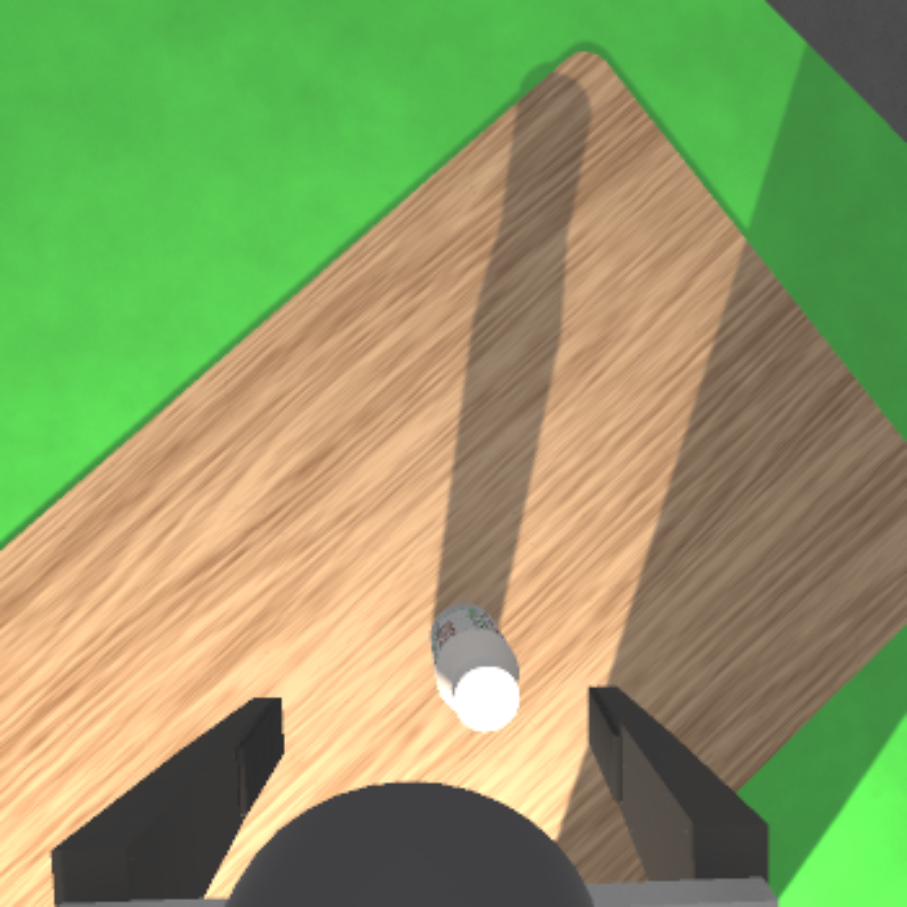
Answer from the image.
Prompt: Which way is the bottle at (474, 667), left or right of the gripper jaws?
Response: Right

Prompt: Give the straight-line distance between the point at (874, 414) and the tool tip.
Response: 37.5 cm

Prompt: What's the distance from the claw tips to the point at (510, 525)?
Response: 20.3 cm

Prompt: Robot: what's my move to the point at (567, 11) in my own frame, on all axes?
Response: 7.2 cm to the right, 34.9 cm up and 21.1 cm forward

Prompt: How far ahead, along the approach direction, is the bottle at (474, 667) from the gripper fingers?
Response: 9.2 cm

